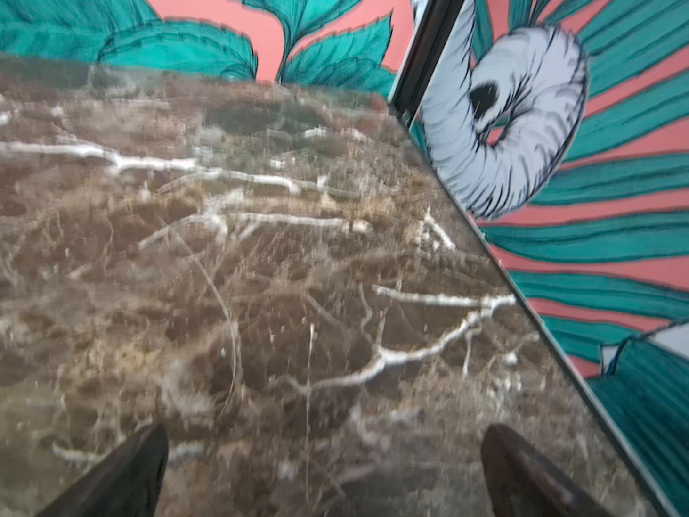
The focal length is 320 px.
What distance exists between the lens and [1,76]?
9.56 inches

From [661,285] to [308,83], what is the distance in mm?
386

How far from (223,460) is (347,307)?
104 millimetres

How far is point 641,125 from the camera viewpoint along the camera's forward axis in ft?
0.791

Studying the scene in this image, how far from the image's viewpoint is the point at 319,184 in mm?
272

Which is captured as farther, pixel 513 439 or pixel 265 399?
pixel 265 399

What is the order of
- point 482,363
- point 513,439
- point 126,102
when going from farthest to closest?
point 126,102 → point 482,363 → point 513,439

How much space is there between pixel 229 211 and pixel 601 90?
0.979 feet

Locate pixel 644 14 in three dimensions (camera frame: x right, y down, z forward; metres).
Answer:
(0.207, -0.159, 0.236)

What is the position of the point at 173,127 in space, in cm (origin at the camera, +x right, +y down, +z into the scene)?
(-14.9, -10.6, 26.4)

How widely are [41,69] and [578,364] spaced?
1.733 feet

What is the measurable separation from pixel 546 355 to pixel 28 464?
0.942ft

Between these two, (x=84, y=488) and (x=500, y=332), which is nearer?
(x=84, y=488)

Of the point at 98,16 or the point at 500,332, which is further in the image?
the point at 98,16

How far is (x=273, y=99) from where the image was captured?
33.4 centimetres

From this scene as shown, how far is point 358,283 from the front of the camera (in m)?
0.221

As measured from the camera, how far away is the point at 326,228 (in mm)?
244

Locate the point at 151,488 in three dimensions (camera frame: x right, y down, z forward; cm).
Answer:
(-5.2, 5.8, 8.2)

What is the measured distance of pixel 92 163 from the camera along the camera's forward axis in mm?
217

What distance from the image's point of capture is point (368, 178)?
0.298 m

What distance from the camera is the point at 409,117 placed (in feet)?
1.450

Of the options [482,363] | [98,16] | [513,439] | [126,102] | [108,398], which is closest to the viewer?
[513,439]

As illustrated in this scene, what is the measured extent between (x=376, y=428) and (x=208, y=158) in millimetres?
222
